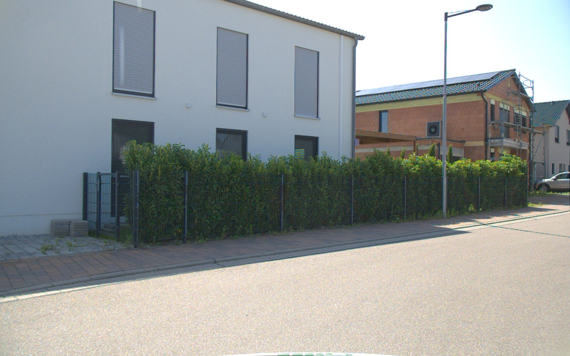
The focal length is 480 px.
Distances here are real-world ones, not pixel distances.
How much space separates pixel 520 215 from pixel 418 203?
422cm

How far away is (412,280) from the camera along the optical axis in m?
6.87

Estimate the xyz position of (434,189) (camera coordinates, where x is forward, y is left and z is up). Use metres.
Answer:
(15.85, -4.78, -0.45)

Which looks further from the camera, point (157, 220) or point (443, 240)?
point (443, 240)

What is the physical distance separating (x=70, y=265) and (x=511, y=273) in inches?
266

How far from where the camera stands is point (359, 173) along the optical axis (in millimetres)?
13277

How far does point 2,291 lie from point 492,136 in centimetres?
2831

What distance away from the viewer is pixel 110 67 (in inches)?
446

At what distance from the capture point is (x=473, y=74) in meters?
32.9

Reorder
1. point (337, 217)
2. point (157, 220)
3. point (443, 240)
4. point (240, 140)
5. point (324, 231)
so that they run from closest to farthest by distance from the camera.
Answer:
point (157, 220) → point (443, 240) → point (324, 231) → point (337, 217) → point (240, 140)

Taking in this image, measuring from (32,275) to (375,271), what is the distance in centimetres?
491

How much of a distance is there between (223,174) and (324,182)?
3.26 m

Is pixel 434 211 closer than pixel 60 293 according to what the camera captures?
No

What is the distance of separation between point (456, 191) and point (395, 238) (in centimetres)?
700

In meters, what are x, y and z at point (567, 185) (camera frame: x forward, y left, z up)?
(36.30, -21.01, -0.77)

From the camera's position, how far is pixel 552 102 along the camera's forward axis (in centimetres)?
4299

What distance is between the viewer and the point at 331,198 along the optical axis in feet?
41.1

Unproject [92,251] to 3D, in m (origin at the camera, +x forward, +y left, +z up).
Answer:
(8.26, 3.41, -1.26)

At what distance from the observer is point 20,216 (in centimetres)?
1011

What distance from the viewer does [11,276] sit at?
6574 mm

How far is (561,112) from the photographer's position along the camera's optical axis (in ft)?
133

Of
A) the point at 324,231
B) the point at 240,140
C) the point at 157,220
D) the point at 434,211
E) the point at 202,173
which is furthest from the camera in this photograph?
the point at 434,211

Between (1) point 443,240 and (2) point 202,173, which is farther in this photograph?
(1) point 443,240
